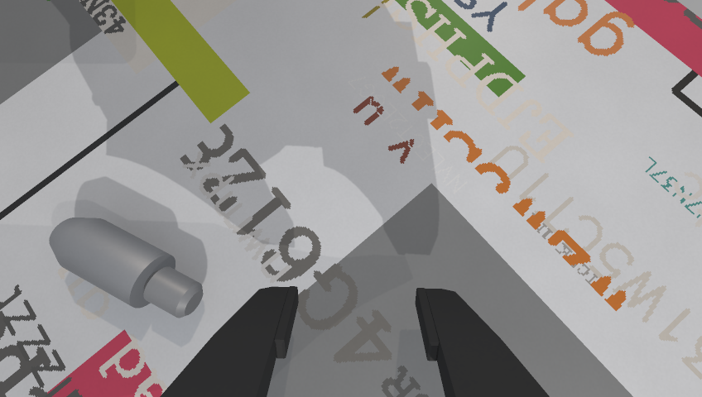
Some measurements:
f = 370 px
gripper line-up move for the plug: left by 6 cm and up by 1 cm
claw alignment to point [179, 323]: left by 5 cm and down by 2 cm
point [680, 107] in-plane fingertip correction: right by 10 cm and up by 4 cm
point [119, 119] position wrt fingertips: left by 8 cm, up by 4 cm and forward by 5 cm
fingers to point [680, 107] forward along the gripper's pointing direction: 4 cm
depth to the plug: 10 cm
